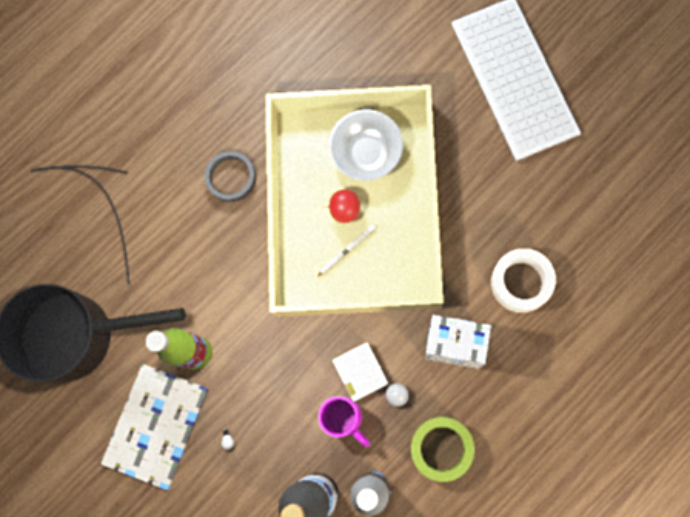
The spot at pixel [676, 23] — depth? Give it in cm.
151 centimetres
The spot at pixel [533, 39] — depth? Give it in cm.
151 centimetres
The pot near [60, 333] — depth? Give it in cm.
149 centimetres
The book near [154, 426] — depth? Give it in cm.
143 centimetres
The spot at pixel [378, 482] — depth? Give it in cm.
126 centimetres
